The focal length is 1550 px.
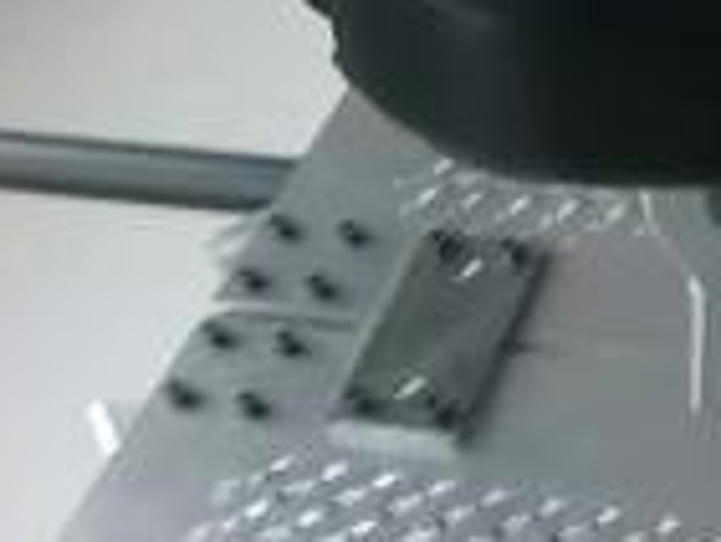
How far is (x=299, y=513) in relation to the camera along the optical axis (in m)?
0.525

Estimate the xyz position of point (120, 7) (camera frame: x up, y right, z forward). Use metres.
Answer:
(0.344, -0.308, 2.146)

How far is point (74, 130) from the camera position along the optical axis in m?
1.990

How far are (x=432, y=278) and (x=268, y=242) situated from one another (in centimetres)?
7.8

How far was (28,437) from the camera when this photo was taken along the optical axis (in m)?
1.662

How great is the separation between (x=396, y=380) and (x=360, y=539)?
64 mm

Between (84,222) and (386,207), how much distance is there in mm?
1298

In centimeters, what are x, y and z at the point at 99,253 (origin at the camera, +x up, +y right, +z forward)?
(1.9, -28.9, 183.9)

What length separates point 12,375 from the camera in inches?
68.29

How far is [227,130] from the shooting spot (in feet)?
6.242

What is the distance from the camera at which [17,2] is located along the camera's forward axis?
2.226 metres

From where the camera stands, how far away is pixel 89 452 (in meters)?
1.620

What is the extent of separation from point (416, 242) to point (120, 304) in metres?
1.192

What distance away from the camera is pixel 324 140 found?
67.2 cm

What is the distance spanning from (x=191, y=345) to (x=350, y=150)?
0.381 feet

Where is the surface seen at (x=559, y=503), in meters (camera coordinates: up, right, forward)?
(-0.075, 0.064, 0.499)

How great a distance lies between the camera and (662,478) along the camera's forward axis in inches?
19.37
